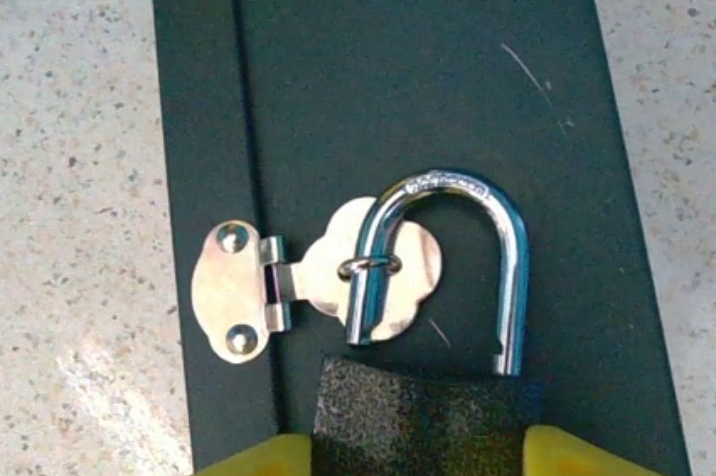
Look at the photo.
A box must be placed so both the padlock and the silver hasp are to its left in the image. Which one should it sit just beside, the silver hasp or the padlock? The padlock.
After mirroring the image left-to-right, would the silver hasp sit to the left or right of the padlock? Right.
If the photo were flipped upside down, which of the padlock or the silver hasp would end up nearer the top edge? The padlock.
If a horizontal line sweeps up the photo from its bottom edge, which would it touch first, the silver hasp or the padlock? The padlock.
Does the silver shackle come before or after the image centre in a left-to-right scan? After.
